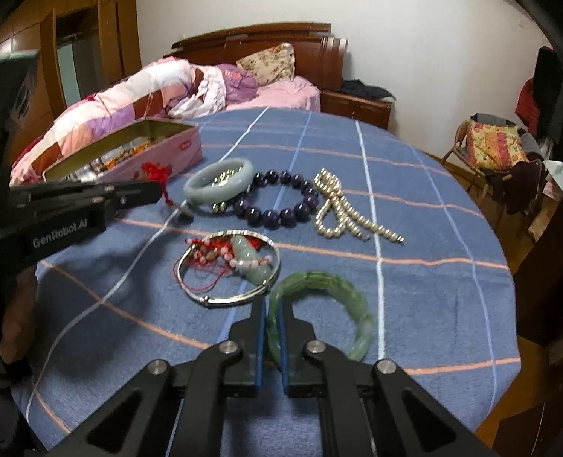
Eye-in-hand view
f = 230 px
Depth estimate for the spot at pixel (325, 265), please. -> I'd say 16.1 cm.
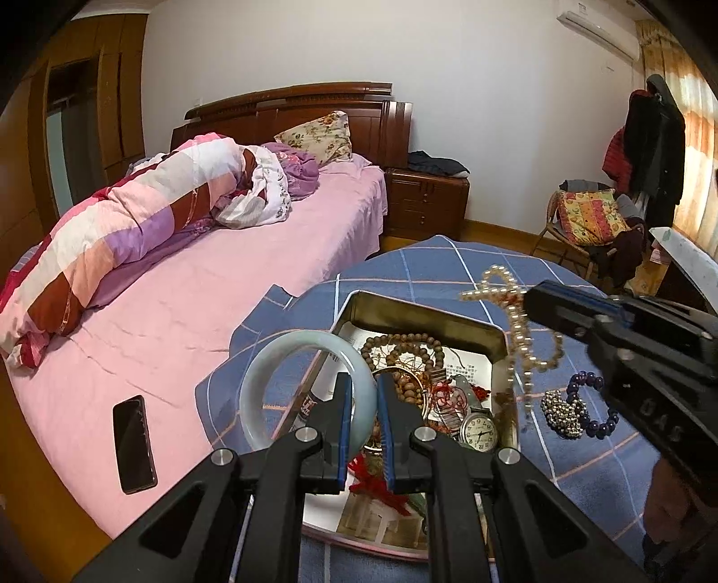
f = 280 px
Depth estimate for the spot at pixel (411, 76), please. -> I'd say 138.4 cm.
